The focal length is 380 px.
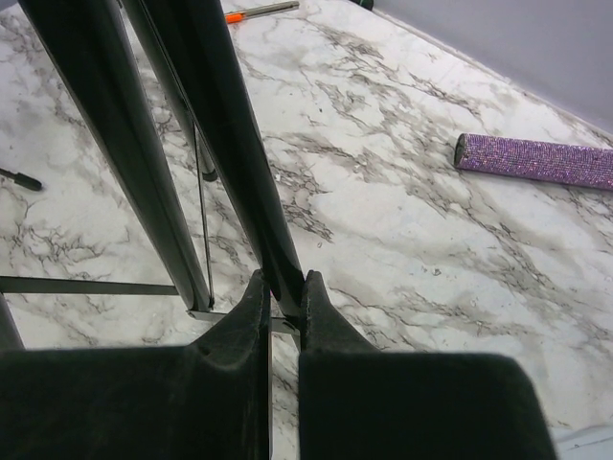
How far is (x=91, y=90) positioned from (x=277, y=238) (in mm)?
59

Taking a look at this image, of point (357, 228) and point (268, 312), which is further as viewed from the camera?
point (357, 228)

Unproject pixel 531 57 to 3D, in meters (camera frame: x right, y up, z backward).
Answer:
(0.276, 0.218, -0.462)

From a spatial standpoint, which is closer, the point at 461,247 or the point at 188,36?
the point at 188,36

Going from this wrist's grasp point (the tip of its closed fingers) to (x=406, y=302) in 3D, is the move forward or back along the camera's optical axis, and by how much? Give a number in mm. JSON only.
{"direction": "forward", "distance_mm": 190}

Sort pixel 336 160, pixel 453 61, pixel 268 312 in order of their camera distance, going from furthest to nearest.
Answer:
pixel 453 61
pixel 336 160
pixel 268 312

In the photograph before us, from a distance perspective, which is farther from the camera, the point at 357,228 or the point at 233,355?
the point at 357,228

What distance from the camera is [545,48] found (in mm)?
446

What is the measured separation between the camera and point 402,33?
0.515 meters

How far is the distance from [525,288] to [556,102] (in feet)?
0.882

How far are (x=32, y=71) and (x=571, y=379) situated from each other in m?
0.659

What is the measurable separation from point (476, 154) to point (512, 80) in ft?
0.588

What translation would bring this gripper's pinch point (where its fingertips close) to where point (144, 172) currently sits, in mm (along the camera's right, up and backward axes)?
(-39, 36, 48)

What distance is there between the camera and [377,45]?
1.644 ft

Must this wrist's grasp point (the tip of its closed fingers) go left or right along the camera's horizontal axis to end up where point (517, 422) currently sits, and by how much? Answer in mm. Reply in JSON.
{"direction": "right", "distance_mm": 22}

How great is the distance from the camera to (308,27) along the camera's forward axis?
1.678ft

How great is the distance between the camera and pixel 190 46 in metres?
0.070

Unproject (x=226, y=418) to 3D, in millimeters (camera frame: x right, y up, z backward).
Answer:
(-12, -27, -53)

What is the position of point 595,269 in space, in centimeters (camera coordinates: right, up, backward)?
(27.9, -3.6, -36.2)

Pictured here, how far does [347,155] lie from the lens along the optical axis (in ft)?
1.353

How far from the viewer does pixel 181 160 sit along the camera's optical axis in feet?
1.312

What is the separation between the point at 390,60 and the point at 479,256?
0.284 meters

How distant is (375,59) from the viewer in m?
0.488

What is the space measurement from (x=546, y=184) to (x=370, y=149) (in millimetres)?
196

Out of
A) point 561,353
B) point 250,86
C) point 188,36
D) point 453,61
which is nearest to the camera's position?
point 188,36

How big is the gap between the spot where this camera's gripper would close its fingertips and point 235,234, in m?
0.224

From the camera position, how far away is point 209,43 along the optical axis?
0.071 metres
